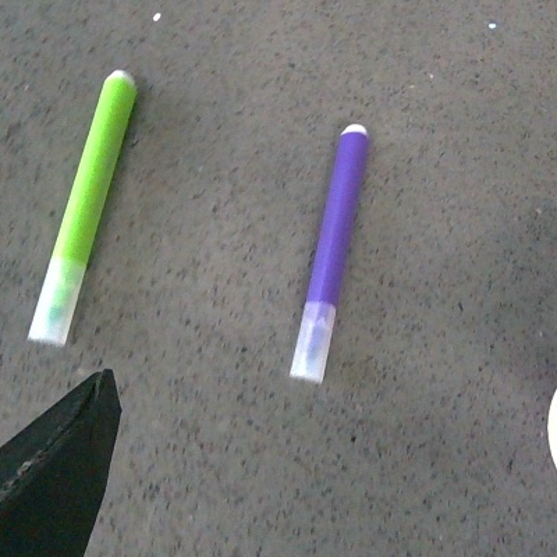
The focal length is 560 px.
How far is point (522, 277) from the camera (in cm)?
29.8
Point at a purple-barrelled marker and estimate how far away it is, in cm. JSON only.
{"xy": [316, 329], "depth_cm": 25.7}
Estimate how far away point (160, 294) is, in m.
0.251
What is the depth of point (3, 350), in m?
0.230
